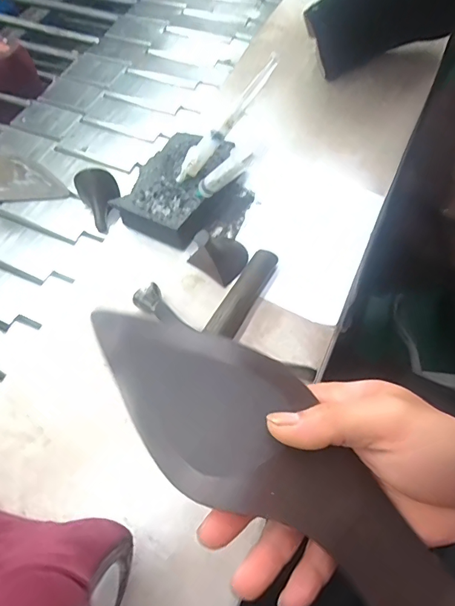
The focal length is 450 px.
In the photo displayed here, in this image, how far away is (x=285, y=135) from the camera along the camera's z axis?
547 mm

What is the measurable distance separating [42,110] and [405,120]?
20.55 inches

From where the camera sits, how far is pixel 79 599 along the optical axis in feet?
0.561

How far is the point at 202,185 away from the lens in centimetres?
41.8

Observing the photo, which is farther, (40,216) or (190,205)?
(40,216)

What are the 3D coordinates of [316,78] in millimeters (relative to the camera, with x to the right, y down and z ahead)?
(119, -298, 593)

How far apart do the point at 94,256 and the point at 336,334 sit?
0.954 feet

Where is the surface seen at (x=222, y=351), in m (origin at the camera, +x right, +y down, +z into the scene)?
(-0.003, 0.028, 0.257)

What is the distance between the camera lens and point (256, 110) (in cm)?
54.5

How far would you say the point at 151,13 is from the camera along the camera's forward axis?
0.812 meters

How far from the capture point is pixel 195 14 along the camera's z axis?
31.59 inches

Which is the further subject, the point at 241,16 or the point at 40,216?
the point at 241,16

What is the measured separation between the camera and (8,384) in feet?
1.319

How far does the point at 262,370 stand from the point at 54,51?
0.778 metres

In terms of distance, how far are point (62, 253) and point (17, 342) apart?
120mm

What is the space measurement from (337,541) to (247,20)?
2.740ft

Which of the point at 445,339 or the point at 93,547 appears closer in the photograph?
the point at 93,547

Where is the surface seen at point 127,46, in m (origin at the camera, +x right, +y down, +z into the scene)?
(-0.170, -0.436, 0.758)

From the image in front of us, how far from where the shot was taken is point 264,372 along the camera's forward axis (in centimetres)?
25.2

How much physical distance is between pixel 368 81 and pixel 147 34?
1.356 feet

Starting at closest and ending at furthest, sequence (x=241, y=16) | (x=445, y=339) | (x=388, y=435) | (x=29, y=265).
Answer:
(x=388, y=435), (x=29, y=265), (x=241, y=16), (x=445, y=339)

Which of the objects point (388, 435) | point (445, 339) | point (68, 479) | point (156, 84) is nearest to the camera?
point (388, 435)

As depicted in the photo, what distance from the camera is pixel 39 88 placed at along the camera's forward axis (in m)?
0.713
